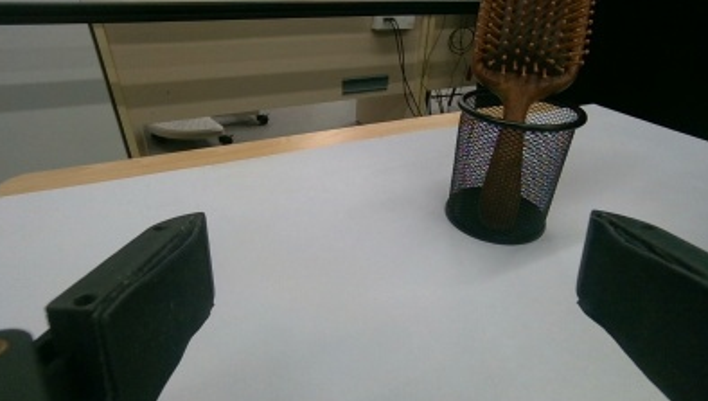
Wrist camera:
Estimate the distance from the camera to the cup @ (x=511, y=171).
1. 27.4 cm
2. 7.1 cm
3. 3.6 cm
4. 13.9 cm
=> 1.
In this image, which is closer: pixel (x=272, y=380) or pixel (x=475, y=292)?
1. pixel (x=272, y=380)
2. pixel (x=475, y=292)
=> 1.
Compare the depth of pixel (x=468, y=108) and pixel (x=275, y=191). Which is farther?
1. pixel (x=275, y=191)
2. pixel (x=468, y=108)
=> 1.
